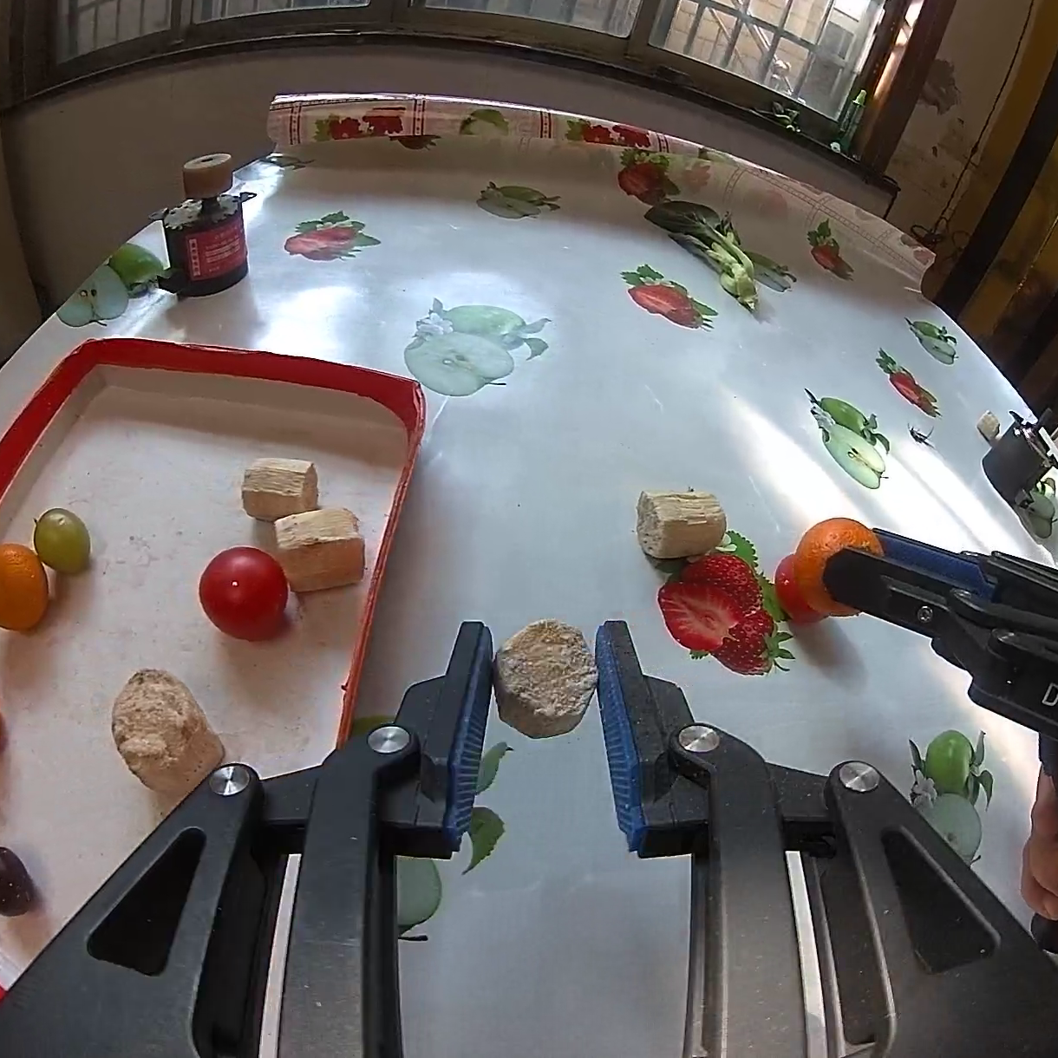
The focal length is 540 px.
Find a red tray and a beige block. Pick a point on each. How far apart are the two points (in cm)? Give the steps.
Red tray: pixel (387, 538), depth ≈ 17.7 cm
Beige block: pixel (682, 523), depth ≈ 21.6 cm
Gap in the image plane ≈ 11.1 cm
Depth gap = 21.6 - 17.7 = 3.9 cm
Distance = sqrt(gap in the image plane^2 + depth gap^2) = sqrt(11.1^2 + 3.9^2) = 11.8 cm
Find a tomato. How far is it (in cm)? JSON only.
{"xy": [244, 592], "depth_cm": 15.4}
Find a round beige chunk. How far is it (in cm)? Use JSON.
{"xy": [545, 688], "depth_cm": 11.1}
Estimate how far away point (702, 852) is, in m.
0.061
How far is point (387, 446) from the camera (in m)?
0.239
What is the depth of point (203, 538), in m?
0.187
